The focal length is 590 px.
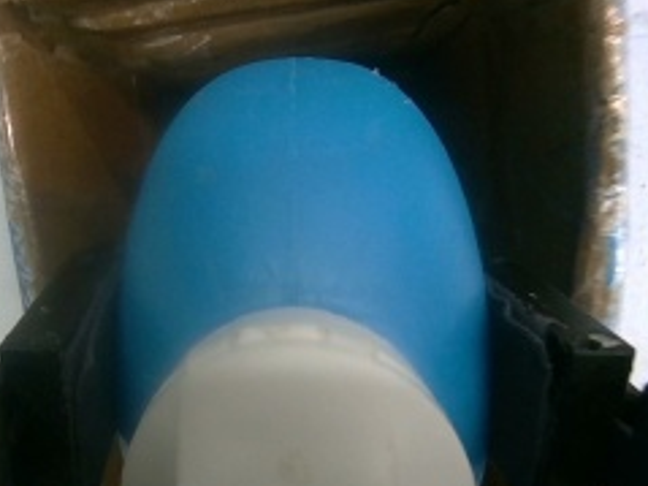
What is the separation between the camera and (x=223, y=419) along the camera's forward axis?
5.8 cm

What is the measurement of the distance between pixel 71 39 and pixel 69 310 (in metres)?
0.08

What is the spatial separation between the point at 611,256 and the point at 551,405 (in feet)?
0.11

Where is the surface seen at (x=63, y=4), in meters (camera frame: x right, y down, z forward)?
(-0.052, -0.048, 0.110)

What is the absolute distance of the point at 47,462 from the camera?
7.0cm

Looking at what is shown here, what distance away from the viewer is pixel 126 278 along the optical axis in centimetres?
8.6

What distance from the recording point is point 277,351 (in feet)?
0.20

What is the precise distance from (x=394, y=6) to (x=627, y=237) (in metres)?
0.18

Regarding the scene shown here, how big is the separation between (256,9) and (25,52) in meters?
0.06

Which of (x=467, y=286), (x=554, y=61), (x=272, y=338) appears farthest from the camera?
(x=554, y=61)

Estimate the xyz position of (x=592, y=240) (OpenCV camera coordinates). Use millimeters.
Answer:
(43, 0, 104)

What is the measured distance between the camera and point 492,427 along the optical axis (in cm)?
9.2

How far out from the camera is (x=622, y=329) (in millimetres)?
280

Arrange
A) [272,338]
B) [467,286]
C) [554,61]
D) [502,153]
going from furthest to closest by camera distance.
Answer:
[502,153] > [554,61] > [467,286] > [272,338]

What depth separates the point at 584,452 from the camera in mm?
81

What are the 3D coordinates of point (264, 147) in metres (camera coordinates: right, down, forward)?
(-0.009, -0.014, 0.086)

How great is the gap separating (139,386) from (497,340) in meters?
0.05

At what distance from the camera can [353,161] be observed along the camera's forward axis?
8.7 centimetres

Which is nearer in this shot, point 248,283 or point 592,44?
point 248,283

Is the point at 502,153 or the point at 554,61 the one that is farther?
the point at 502,153

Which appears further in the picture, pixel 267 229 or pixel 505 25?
pixel 505 25

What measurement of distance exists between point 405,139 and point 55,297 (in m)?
0.06

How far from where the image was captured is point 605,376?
0.08m
